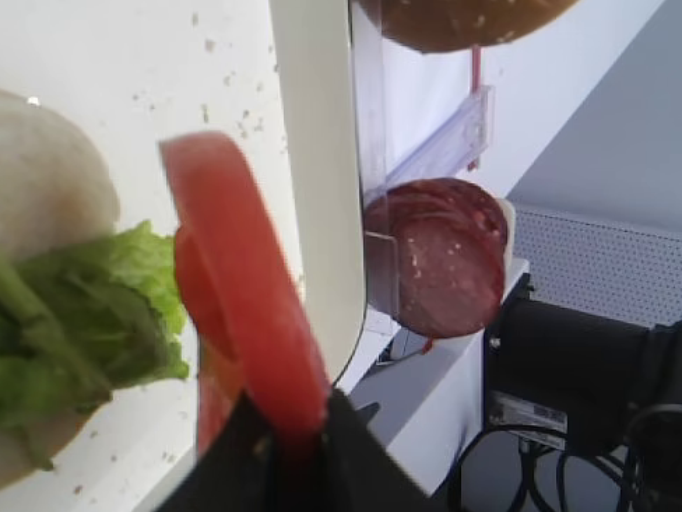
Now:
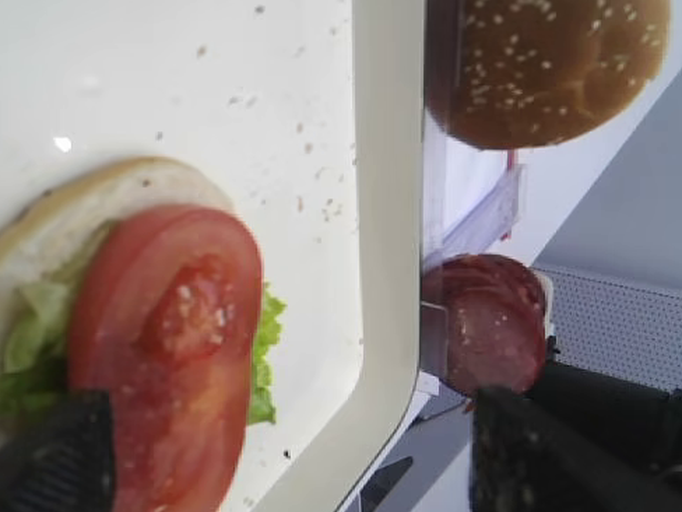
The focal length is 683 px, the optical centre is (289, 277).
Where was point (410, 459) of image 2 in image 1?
[376, 404]
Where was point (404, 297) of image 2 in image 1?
[344, 224]
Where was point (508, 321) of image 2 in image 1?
[461, 249]
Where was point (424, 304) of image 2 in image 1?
[369, 234]
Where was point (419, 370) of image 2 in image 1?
[368, 306]
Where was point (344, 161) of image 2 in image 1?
[262, 66]
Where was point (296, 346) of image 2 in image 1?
hidden
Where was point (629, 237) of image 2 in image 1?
[619, 177]
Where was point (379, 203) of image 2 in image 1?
[308, 117]
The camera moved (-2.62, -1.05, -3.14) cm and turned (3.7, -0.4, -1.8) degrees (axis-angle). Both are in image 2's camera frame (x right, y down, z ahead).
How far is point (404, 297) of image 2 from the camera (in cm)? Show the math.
In image 1: (344, 224)
Lens distortion: small
With the camera's turn undone = (344, 224) rotated by (-3.7, 0.4, 1.8) degrees = (350, 270)
Disparity in x = 350 - 404 = -54 px
Pixels from centre = 350 - 289 = 61 px
Depth = (focal length × move right - pixels from centre × move ahead) / disparity = (683 × (-2.62) - 61 × (-3.14)) / (-54) = (-1789.46 - (-191.54)) / (-54) = -1597.92 / (-54) = 29.6 cm
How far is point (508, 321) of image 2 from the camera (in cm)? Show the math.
In image 1: (461, 249)
Lens distortion: small
With the camera's turn undone = (461, 249) rotated by (-3.7, 0.4, 1.8) degrees = (466, 299)
Disparity in x = 466 - 508 = -42 px
Pixels from centre = 466 - 289 = 177 px
Depth = (focal length × move right - pixels from centre × move ahead) / disparity = (683 × (-2.62) - 177 × (-3.14)) / (-42) = (-1789.46 - (-555.78)) / (-42) = -1233.68 / (-42) = 29.4 cm
